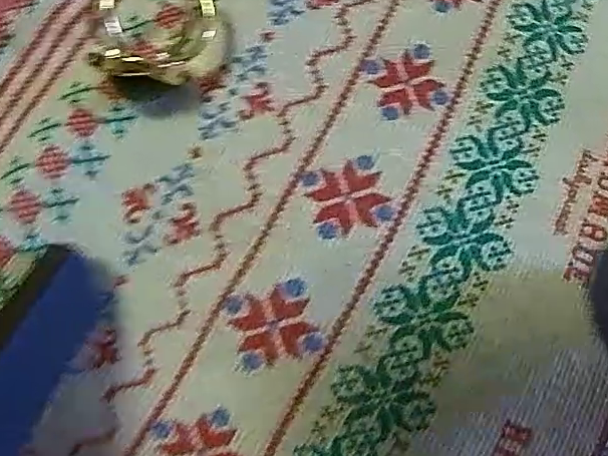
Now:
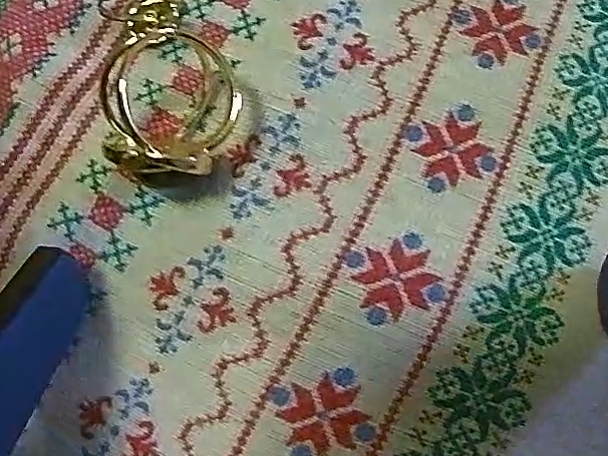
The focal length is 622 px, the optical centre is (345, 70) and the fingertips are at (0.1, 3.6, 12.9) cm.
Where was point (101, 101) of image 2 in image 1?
[89, 32]
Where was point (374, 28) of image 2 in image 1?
out of view
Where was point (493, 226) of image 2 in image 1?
[442, 153]
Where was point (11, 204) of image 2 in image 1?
[2, 124]
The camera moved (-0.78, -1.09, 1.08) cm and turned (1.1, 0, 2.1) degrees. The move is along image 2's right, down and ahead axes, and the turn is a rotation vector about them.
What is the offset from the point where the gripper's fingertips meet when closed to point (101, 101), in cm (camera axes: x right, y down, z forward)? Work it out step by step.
Same point in image 1: (89, 32)
Lens distortion: too large to triangulate
Estimated depth: about 12.4 cm
Right of the camera: about -5.1 cm
Down from the camera: about 0.6 cm
Offset = (right, down, depth) - fingertips = (-5.1, 0.6, 12.4) - (0.1, 3.6, 12.9) = (-5.2, -3.0, -0.5) cm
Between the fingers? no
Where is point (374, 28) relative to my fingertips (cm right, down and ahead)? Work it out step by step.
Same point in image 1: out of view, so can't triangulate
Estimated depth: about 13.4 cm
Right of the camera = (x - centre x) * depth / focal length = (374 - 345) * 13.4 / 622 = 0.6 cm
Down from the camera = (y - centre y) * depth / focal length = (28 - 70) * 13.4 / 622 = -0.9 cm
Offset = (right, down, depth) - fingertips = (0.6, -0.9, 13.4) - (0.1, 3.6, 12.9) = (0.5, -4.5, 0.5) cm
Between the fingers? no
